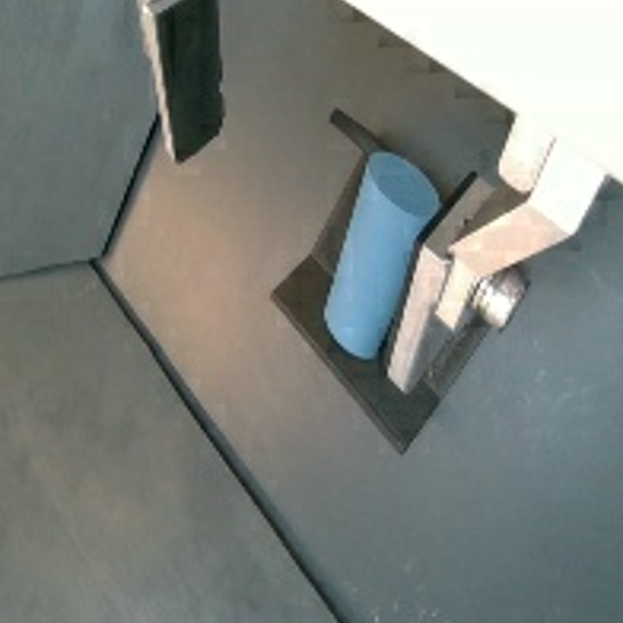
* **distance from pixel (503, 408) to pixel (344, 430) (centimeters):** 10.9
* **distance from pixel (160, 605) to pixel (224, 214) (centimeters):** 23.3
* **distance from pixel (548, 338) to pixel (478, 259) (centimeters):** 24.8
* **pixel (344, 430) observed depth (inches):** 14.6
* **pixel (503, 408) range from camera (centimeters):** 32.4
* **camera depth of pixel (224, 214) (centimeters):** 40.3
